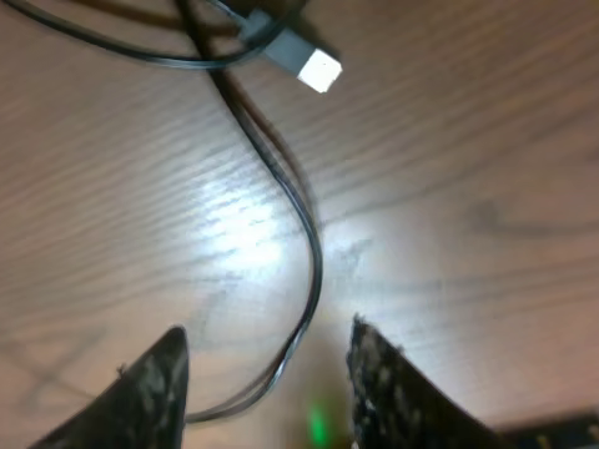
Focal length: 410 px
For this image, determine the depth of the point at [565, 193]. I need it in millimeters. A rough figure will do. Spell it out.

Two hundred two millimetres

Which one is more distant from the lens: the point at [441, 381] or the point at [109, 211]?

The point at [441, 381]

What's the z-distance of the point at [270, 415] from the camera in millimeters? A rough figure will do. Spell it out.

Two hundred eighty-seven millimetres

